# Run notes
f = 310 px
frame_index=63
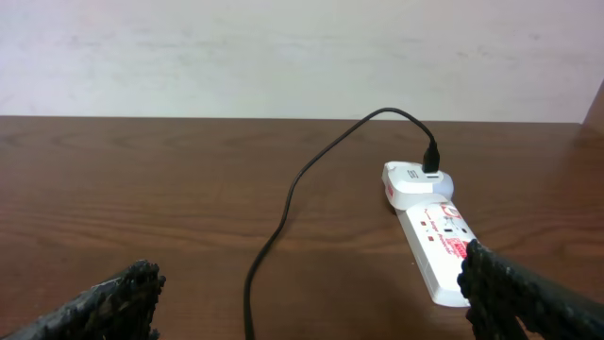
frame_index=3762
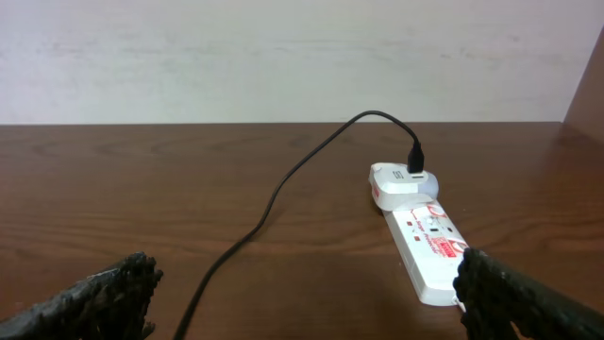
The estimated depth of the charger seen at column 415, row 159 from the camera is 34.3 cm.
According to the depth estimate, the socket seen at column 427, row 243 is 29.7 cm from the camera.
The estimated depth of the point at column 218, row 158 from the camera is 50.1 cm.
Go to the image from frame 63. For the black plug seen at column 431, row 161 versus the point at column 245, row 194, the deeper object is the point at column 245, row 194.
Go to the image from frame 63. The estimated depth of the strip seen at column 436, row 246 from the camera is 29.6 cm.
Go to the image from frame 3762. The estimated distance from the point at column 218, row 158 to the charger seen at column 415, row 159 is 30.6 cm.
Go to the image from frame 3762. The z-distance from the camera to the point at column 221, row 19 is 52.2 cm.
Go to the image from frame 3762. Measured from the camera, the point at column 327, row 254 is 32.0 cm away.
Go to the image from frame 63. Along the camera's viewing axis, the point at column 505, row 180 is 43.9 cm out.
